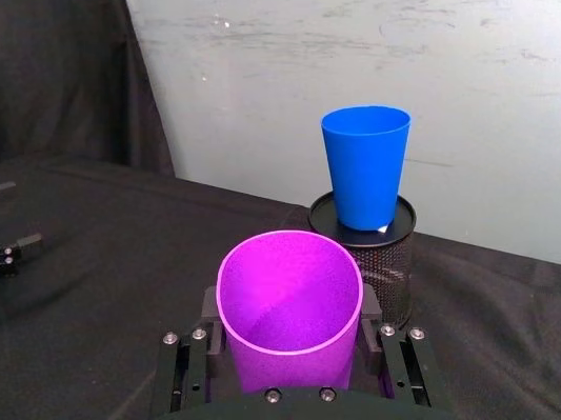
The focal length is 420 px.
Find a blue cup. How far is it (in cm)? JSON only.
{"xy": [363, 136], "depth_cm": 27.3}
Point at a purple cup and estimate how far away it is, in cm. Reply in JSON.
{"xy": [288, 291], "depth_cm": 17.5}
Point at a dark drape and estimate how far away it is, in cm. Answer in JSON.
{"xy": [34, 67], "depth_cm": 77.2}
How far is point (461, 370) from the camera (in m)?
0.306
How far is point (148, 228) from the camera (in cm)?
52.9
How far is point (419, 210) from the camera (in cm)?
74.8
